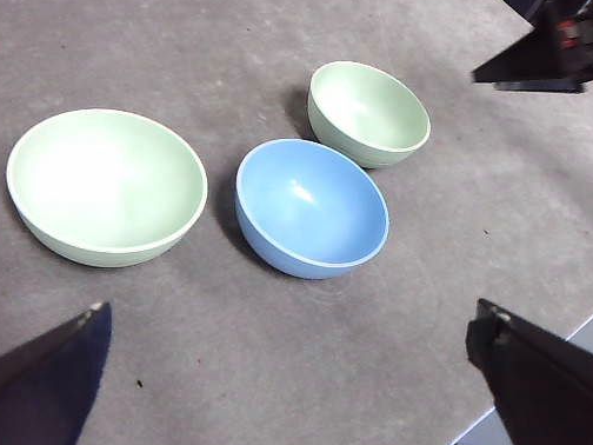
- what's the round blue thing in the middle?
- a bowl
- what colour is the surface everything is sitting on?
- grey
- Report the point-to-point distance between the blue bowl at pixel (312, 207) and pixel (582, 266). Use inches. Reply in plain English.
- The vector from the blue bowl at pixel (312, 207) to pixel (582, 266) has a length of 13.2 inches.
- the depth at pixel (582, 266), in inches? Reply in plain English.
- From the viewpoint of this photo, pixel (582, 266) is 24.2 inches away.
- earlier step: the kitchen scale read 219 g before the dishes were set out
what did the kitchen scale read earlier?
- 219 g
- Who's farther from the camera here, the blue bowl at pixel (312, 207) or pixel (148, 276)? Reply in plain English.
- In terms of distance to the camera, between the blue bowl at pixel (312, 207) and pixel (148, 276) the larger belongs to the blue bowl at pixel (312, 207).
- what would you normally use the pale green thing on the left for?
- it's normally used for holding or serving food.
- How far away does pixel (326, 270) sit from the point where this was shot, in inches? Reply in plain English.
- Seen from the camera, pixel (326, 270) lies at a depth of 16.4 inches.
